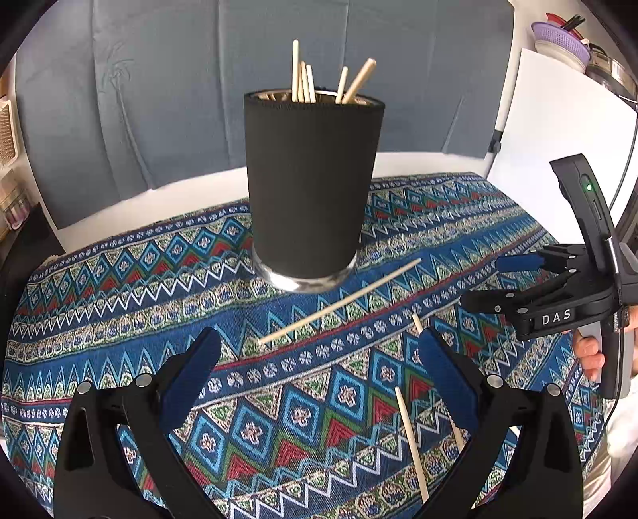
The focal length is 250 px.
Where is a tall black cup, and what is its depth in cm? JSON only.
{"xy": [313, 188], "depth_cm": 16.3}
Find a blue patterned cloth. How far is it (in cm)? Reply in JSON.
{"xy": [120, 304], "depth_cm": 19.1}
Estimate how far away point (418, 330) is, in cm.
20.6
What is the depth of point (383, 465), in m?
0.123
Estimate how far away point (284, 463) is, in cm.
12.2
